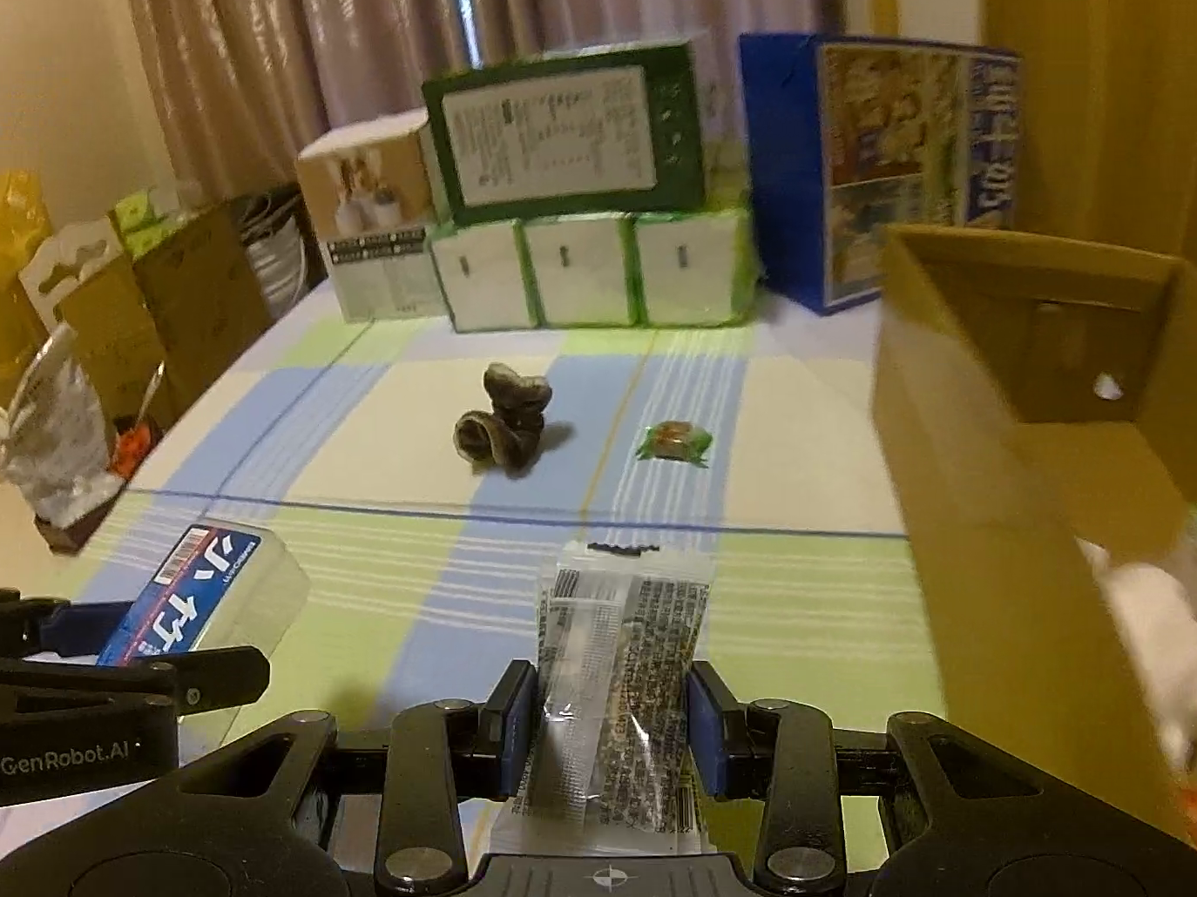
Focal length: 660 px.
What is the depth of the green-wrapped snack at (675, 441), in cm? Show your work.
Actual size ≈ 4.0 cm
Opposite edges: (643, 438), (710, 445)
Size in the image = √((710 − 643)² + (445 − 438)²) = 67 px
Distance = focal length × actual size ÷ size in the image = 660 × 4.0 ÷ 67 = 39.4 cm
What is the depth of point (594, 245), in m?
0.463
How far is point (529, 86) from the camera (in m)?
0.386
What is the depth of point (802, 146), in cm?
40.6
